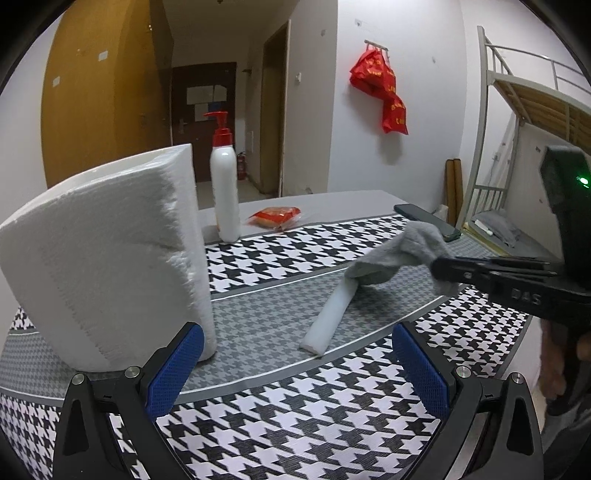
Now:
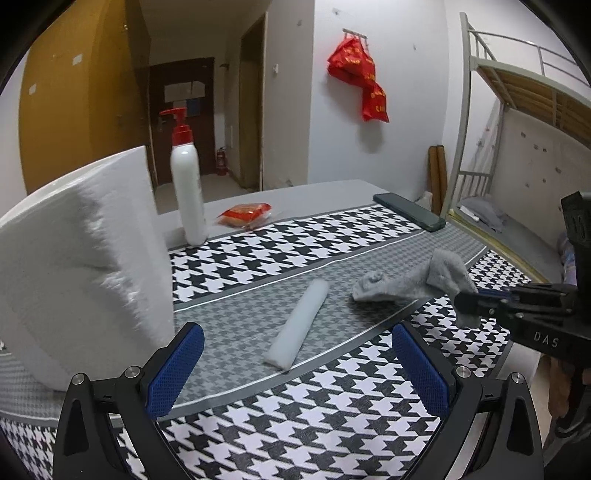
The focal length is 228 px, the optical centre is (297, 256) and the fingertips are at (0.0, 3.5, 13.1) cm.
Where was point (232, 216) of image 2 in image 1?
[264, 217]
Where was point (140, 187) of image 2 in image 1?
[190, 181]
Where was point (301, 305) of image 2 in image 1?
[333, 299]
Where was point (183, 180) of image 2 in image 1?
[222, 179]
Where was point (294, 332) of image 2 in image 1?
[327, 322]
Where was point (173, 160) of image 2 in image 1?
[213, 160]
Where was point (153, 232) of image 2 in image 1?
[197, 225]
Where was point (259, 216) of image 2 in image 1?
[290, 219]
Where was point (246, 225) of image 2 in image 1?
[278, 227]
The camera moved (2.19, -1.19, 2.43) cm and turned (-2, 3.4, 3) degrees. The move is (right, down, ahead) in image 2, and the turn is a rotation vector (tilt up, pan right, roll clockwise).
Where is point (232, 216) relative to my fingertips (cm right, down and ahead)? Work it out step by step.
In image 1: (264, 217)
Lens distortion: too large to triangulate
Depth by eye ≈ 35.6 cm
Right of the camera ≈ -10.5 cm
Down from the camera ≈ -6.6 cm
Offset = (right, down, depth) − fingertips = (-10.5, -6.6, 35.6) − (0.0, 3.5, 13.1) = (-10.5, -10.1, 22.5) cm
Between the fingers? no
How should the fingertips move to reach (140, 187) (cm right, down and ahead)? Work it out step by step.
In image 1: (190, 181)
Lens distortion: too large to triangulate
Depth by eye ≈ 16.2 cm
Right of the camera ≈ -14.1 cm
Down from the camera ≈ -6.3 cm
Offset = (right, down, depth) − fingertips = (-14.1, -6.3, 16.2) − (0.0, 3.5, 13.1) = (-14.1, -9.8, 3.1) cm
Between the fingers? no
